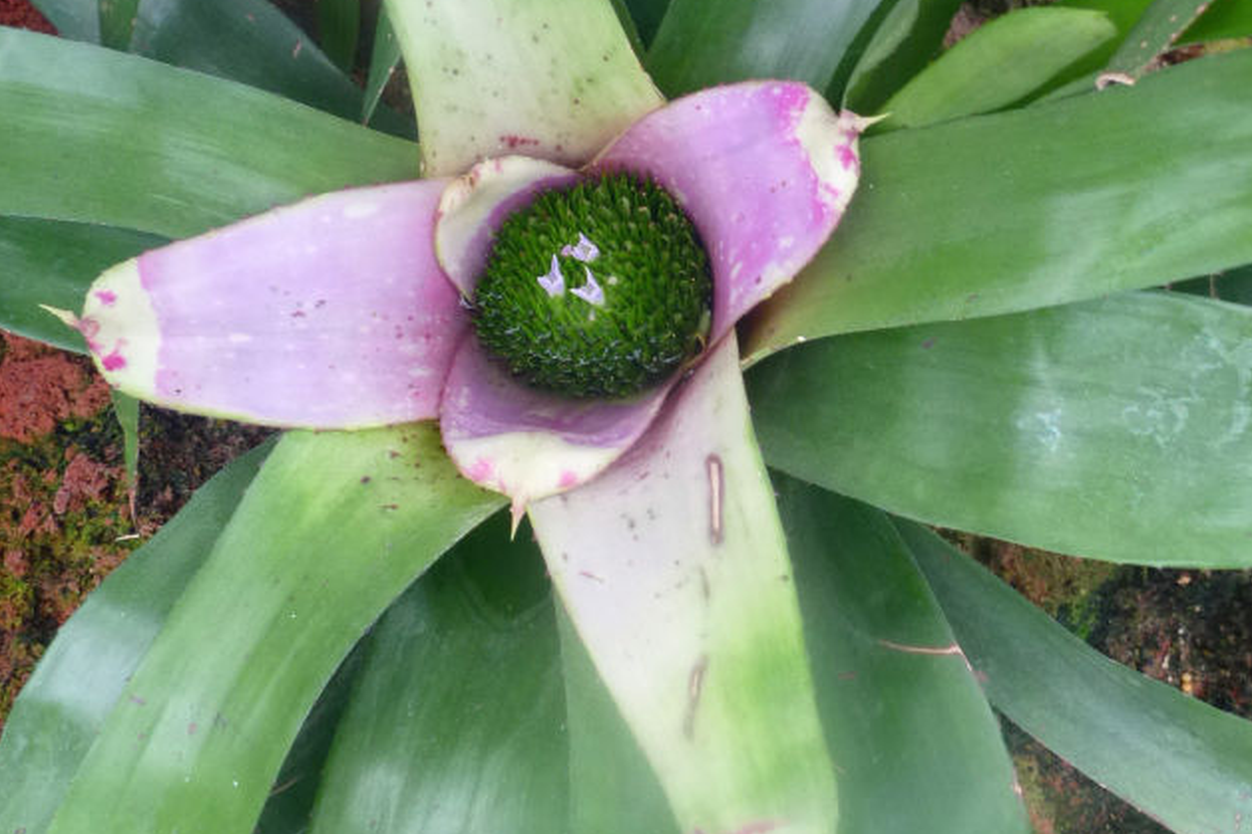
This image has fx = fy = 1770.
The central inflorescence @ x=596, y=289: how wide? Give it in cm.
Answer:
5.6 centimeters
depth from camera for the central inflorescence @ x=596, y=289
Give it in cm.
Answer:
40.1 centimeters
